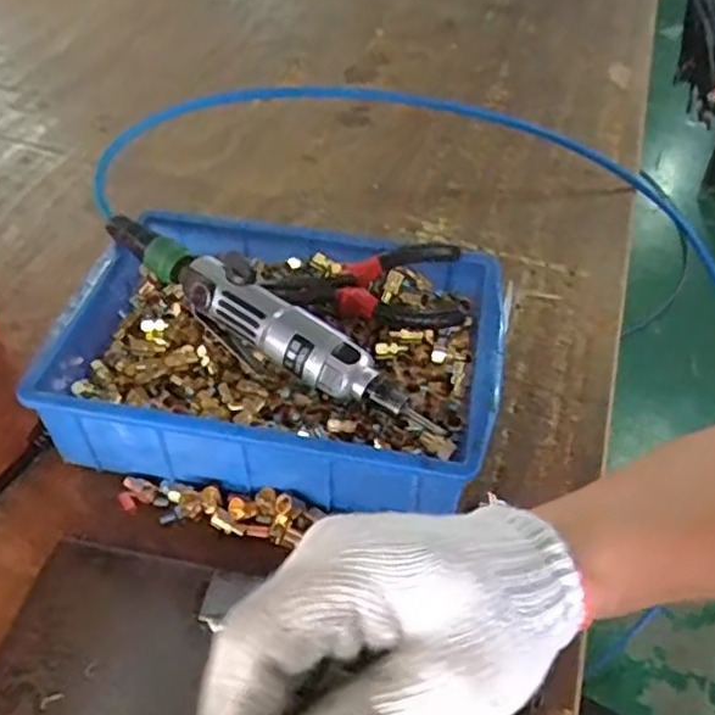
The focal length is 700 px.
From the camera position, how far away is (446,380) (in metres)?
0.473

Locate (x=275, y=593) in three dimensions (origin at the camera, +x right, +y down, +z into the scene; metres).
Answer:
(-0.025, 0.073, 0.216)

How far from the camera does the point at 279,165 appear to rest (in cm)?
76.5

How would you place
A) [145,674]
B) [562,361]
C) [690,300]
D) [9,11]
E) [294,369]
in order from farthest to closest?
[690,300]
[9,11]
[562,361]
[294,369]
[145,674]

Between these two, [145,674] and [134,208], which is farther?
[134,208]

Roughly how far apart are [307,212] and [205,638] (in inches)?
17.13

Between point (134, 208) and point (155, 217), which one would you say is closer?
point (155, 217)

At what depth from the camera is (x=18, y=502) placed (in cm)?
47.3

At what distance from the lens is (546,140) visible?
745 millimetres

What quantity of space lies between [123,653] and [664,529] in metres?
0.295

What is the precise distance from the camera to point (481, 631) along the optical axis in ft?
0.731

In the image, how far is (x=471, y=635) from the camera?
0.221 meters

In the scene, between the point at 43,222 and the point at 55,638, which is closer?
the point at 55,638

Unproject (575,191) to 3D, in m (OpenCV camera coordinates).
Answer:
(0.230, -0.175, 0.738)

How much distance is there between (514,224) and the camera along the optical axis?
709mm

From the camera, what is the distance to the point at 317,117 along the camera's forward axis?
2.828ft

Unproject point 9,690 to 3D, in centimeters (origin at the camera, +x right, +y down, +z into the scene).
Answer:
(-18.8, 18.0, 37.8)

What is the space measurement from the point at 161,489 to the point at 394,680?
0.968ft

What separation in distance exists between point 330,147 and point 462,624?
2.197ft

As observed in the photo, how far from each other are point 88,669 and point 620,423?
1.280m

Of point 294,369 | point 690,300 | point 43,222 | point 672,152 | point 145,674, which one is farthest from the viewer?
point 672,152

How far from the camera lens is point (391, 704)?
212 millimetres

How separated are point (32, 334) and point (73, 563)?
24.6 centimetres
